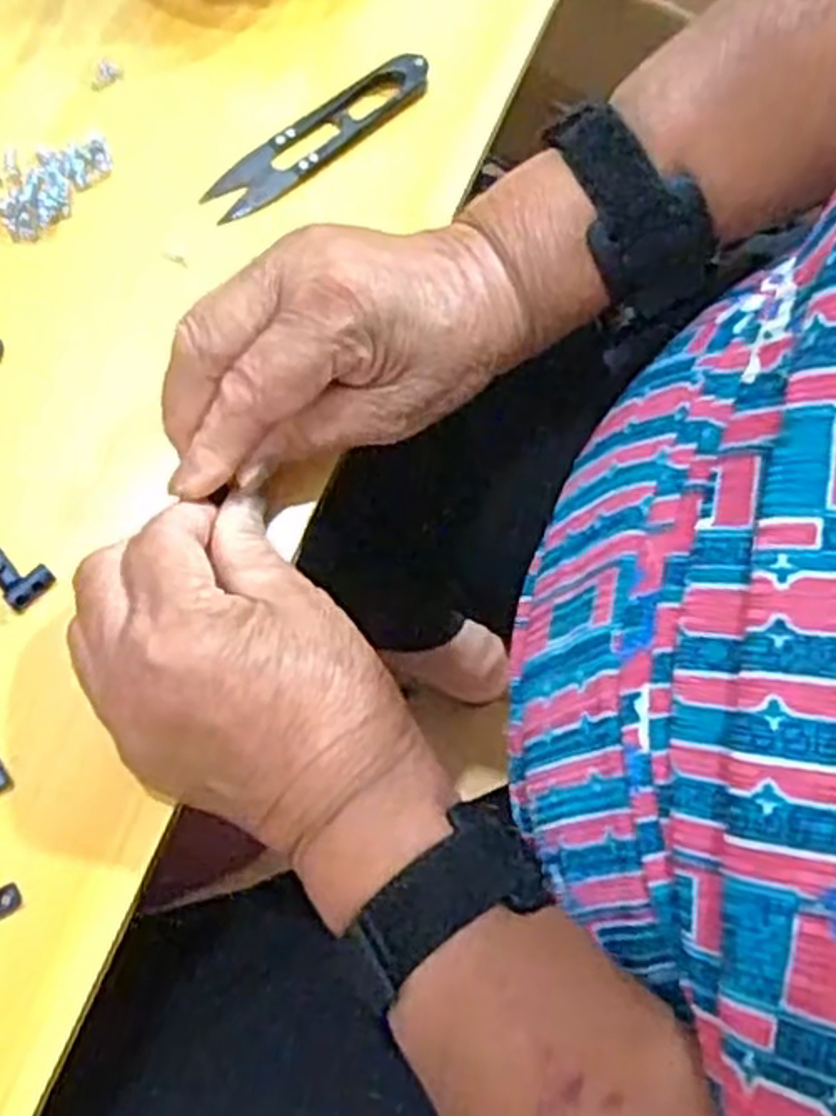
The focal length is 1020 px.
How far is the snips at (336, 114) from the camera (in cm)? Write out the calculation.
Endpoints: (203, 204), (418, 55)
Real span ≈ 10.3 cm
Span in pixels = √((418 - 203)² + (204 - 55)²) = 262 px
Distance from the camera = focal length × real span / span in pixels = 1020 × 10.3 / 262 = 40.1 cm
